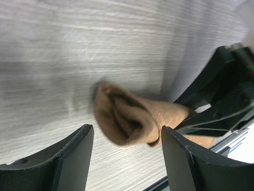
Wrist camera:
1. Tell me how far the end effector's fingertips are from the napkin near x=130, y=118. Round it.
2 cm
